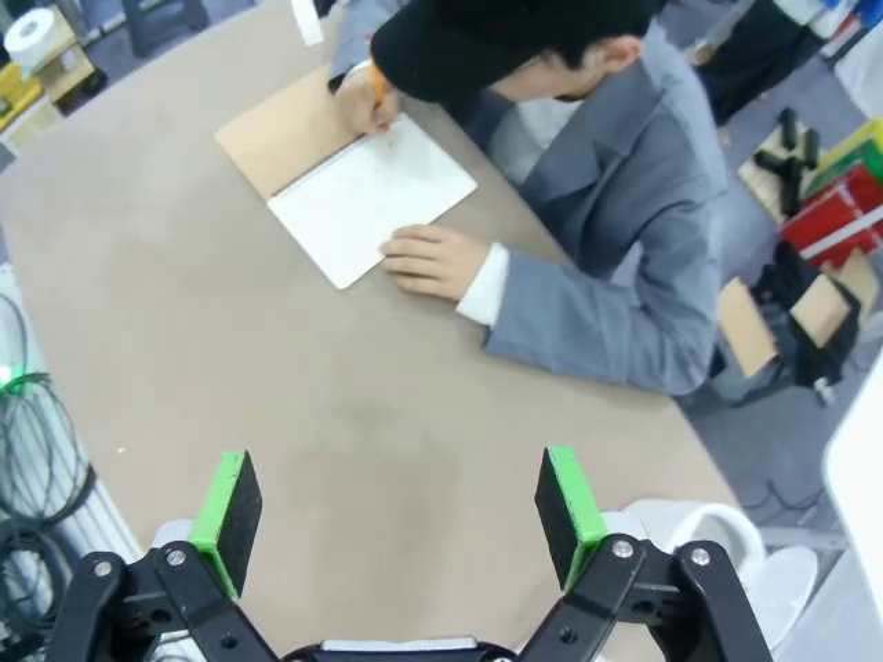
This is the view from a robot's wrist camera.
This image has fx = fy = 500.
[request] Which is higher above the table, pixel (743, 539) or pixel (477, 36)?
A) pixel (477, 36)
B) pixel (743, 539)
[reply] A
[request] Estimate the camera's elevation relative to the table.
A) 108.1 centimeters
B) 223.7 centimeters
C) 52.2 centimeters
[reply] C
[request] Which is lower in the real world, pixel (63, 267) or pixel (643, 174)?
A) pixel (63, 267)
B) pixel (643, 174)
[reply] A
